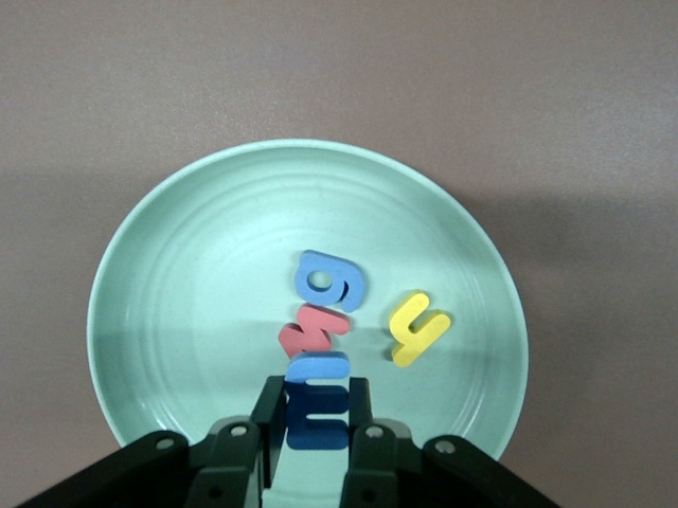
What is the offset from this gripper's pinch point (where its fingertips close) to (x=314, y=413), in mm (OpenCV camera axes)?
(0, -6, -15)

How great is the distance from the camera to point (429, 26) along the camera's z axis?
0.177m

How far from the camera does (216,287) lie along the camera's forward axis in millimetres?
205

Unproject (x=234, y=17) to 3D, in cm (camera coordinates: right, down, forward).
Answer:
(-4.8, -10.8, 18.2)

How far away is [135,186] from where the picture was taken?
20.0 cm

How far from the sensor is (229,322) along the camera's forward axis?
0.208m

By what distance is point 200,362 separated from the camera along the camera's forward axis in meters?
0.214

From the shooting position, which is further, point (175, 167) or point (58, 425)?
point (58, 425)

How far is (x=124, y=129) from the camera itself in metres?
0.195

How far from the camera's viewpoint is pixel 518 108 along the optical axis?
0.595 feet

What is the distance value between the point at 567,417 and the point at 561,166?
4.99 inches

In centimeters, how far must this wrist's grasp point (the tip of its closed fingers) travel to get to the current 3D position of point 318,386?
1.9

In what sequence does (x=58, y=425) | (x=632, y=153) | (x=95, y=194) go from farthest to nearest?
(x=58, y=425) > (x=95, y=194) > (x=632, y=153)

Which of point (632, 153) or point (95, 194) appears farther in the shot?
point (95, 194)

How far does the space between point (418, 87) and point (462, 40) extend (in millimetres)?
26

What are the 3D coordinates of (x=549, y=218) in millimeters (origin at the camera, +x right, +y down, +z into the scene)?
(96, -19, 190)

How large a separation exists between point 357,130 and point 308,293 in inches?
3.11

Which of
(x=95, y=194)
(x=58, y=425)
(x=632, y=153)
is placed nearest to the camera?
(x=632, y=153)

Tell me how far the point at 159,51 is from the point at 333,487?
0.764ft

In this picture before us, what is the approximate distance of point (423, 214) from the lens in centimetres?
18.1

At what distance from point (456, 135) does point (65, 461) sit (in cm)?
27.8

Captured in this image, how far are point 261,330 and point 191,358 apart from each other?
41 millimetres

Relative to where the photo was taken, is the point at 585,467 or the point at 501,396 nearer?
the point at 501,396

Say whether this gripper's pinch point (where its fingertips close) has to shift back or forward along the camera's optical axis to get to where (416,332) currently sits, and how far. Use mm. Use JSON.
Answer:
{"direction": "forward", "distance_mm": 29}

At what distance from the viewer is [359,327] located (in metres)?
0.203

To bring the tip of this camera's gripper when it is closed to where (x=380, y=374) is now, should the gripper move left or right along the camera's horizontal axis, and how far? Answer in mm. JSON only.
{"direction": "right", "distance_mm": 30}

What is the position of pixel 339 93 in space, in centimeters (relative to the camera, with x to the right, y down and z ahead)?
(-0.1, -7.5, 18.5)
